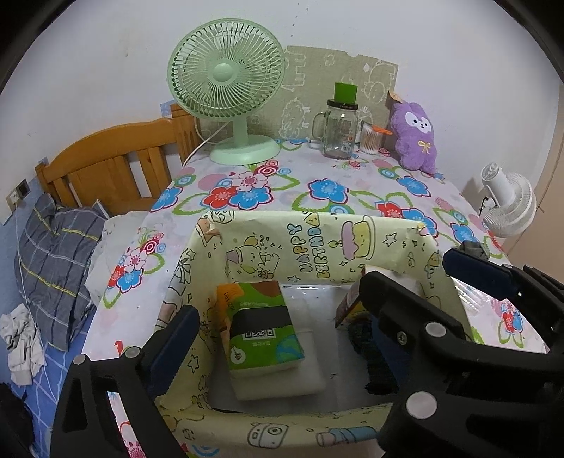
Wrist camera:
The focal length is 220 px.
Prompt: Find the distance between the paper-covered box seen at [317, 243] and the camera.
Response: 18.2 cm.

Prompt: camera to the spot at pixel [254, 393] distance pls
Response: 13.3 cm.

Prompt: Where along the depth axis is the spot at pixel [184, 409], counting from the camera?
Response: 9.5 cm.

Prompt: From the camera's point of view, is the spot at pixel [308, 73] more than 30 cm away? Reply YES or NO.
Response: YES.

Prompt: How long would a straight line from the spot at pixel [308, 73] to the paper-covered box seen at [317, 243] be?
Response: 52.7 cm.

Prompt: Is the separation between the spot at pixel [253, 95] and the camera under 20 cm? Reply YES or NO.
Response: NO.

